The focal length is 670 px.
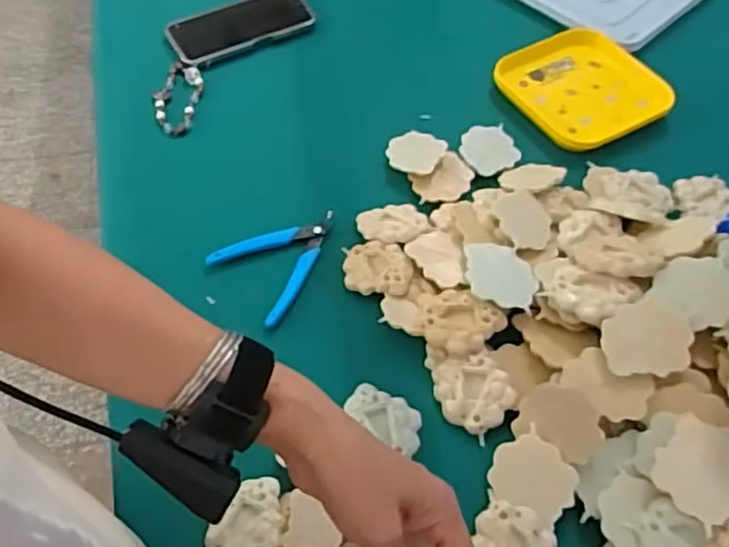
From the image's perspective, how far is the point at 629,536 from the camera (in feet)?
1.555

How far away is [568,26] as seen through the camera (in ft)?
2.618

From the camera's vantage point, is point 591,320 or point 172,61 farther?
point 172,61

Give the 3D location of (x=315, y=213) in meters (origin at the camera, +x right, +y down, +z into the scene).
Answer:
(-0.047, -0.057, 0.634)

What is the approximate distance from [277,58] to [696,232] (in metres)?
0.461

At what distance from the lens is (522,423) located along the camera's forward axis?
1.707 feet

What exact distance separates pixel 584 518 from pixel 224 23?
627mm

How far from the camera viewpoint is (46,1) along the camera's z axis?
185.1 cm

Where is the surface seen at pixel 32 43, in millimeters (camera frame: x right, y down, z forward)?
(-948, -661, 1802)

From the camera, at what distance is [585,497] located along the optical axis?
0.500 metres

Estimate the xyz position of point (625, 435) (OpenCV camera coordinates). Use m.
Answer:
(0.188, 0.118, 0.522)

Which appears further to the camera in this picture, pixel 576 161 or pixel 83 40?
pixel 83 40

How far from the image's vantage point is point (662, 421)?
50.7cm

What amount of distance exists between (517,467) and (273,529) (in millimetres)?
182

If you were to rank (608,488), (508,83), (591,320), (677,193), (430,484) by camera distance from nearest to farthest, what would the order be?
(430,484) → (608,488) → (591,320) → (677,193) → (508,83)

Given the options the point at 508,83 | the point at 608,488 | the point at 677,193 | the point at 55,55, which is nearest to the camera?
the point at 608,488

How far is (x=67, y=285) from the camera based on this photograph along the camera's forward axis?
1.051ft

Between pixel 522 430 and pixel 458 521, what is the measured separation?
0.170 meters

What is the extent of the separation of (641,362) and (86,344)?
39.2 cm

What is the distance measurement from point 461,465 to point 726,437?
0.176 metres

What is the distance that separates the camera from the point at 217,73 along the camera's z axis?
2.409ft

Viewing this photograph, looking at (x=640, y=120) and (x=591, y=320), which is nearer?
(x=591, y=320)

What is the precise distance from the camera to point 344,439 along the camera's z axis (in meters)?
0.343
